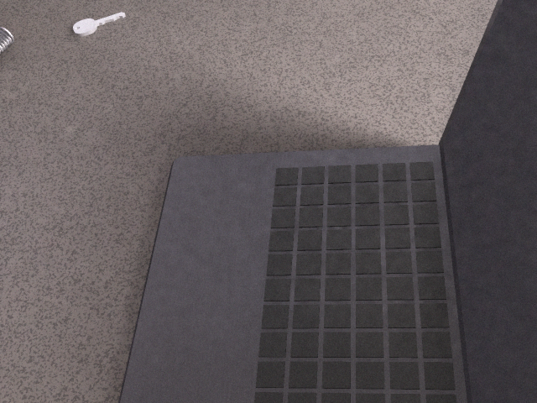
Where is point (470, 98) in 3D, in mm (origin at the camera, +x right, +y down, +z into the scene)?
(126, -64, 426)

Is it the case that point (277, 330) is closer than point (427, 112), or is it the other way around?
point (277, 330)

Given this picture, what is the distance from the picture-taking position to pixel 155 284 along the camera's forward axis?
1.475 ft

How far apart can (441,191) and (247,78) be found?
208 mm

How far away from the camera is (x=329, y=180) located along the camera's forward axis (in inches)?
19.00

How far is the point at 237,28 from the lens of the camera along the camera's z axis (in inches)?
24.95

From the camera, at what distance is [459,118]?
0.445m

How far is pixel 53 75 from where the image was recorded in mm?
630

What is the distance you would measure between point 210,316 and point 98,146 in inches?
8.04

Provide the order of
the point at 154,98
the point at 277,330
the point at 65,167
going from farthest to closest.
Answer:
1. the point at 154,98
2. the point at 65,167
3. the point at 277,330

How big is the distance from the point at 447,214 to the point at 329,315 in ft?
0.348

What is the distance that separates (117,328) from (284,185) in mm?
150

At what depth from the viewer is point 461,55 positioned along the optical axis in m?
0.564

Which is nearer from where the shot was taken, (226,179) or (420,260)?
(420,260)

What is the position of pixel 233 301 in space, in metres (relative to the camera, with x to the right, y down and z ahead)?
(-0.022, 0.063, 0.432)

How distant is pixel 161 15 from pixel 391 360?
1.388ft

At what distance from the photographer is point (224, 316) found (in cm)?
42.6

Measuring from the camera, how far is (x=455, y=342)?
0.392 meters

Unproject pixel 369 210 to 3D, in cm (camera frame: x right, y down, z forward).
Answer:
(6.8, 0.6, 46.0)

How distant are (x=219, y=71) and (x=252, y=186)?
0.496 ft

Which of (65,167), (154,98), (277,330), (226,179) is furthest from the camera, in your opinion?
(154,98)

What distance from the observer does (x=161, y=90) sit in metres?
0.593
